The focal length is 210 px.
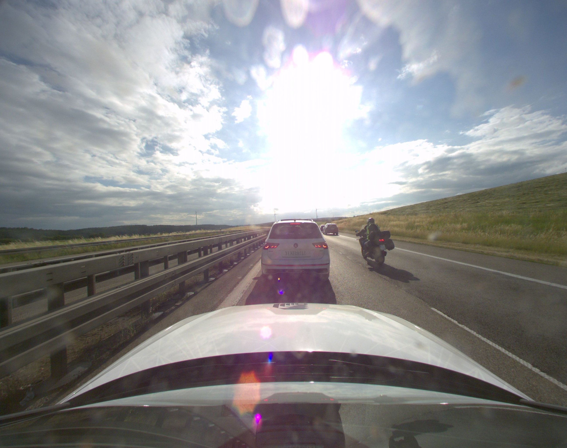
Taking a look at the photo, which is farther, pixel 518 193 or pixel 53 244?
pixel 518 193

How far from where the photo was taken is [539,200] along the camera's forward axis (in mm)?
29858

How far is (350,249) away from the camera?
12.3m

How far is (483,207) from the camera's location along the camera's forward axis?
36.9 meters

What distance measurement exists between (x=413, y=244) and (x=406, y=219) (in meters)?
29.8

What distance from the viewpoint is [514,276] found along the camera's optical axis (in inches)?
234

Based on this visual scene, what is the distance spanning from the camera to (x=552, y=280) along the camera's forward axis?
5516 mm

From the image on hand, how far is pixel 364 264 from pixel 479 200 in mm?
57722

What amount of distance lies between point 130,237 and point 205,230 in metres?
18.7

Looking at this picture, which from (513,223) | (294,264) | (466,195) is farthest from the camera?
(466,195)

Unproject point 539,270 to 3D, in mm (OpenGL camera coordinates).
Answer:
(7926, -1474, -6665)

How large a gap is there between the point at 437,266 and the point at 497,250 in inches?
305

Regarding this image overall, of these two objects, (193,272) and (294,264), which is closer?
(193,272)

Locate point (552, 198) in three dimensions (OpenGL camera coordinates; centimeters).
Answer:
(3693, 338, -2955)

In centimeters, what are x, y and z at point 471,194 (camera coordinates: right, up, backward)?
(5913, 900, -6836)

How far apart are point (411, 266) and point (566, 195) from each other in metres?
40.2

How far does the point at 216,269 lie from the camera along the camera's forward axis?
8202 millimetres

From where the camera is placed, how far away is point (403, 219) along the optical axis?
41.2 meters

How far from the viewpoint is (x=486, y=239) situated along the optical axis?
13.7 metres

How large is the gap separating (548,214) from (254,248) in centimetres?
2821

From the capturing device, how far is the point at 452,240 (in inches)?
645

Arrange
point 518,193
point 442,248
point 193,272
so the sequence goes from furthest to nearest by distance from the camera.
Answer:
1. point 518,193
2. point 442,248
3. point 193,272
